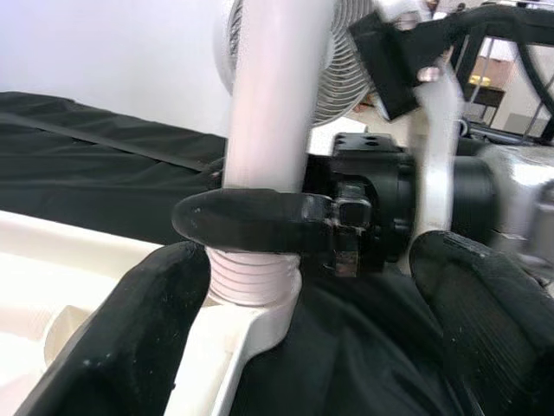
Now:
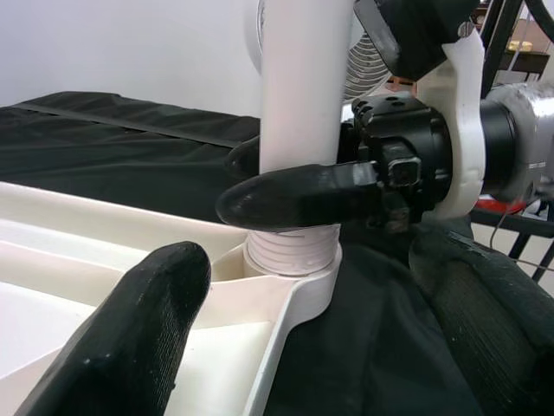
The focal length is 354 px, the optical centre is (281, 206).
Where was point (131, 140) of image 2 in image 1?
[78, 153]
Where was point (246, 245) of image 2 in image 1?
hidden
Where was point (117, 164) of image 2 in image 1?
[58, 180]
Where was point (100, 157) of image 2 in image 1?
[40, 170]
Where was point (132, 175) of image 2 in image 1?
[73, 194]
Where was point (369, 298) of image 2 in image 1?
[321, 348]
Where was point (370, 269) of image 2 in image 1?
[326, 313]
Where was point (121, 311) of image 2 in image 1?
on the gripper
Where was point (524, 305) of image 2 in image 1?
on the gripper
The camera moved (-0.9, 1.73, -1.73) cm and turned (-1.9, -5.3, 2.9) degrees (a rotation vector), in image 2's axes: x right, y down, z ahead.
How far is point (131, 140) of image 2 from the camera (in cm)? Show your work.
Same point in image 1: (78, 153)
Lens distortion: small
With the camera's turn undone = (78, 153) rotated by (1.9, 5.3, -2.9) degrees = (116, 153)
Shift in x = 116 - 131 = -15 px
Pixels from centre = 116 - 281 = -165 px
Depth = (focal length × move right - pixels from centre × move ahead) / shift = (354 × (-0.9) - (-165) × (-1.73)) / (-15) = (-318.6 - 285.45) / (-15) = -604.05 / (-15) = 40.3 cm
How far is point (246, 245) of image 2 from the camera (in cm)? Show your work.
Same point in image 1: hidden, so can't triangulate
Estimated depth ≈ 20.8 cm
